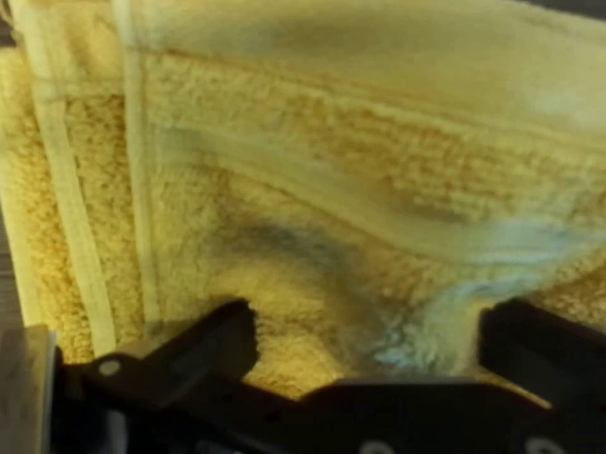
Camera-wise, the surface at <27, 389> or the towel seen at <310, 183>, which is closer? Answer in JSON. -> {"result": "surface at <27, 389>"}
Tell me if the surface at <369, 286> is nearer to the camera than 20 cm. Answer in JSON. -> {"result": true}
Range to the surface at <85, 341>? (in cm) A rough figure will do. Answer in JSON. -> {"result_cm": 13}
